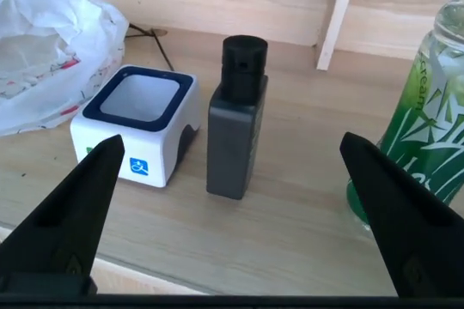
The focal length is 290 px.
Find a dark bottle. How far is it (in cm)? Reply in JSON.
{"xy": [236, 128], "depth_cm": 21.3}
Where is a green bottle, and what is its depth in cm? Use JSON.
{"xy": [430, 120], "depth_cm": 17.0}
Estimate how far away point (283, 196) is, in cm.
27.8
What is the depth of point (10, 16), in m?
0.475
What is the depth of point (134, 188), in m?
0.280
